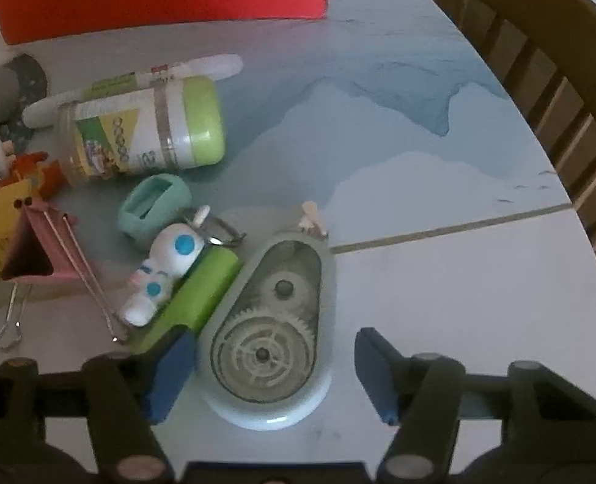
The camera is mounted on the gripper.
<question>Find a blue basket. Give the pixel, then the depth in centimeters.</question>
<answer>no blue basket in view</answer>
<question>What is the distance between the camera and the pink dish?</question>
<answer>pink dish not found</answer>
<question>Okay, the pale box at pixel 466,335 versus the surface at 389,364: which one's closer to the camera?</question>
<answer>no pale box in this image</answer>
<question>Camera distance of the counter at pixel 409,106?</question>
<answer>approximately 26 centimeters</answer>
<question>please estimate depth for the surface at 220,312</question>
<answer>approximately 17 centimeters</answer>
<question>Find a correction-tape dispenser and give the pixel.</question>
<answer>271,332</answer>
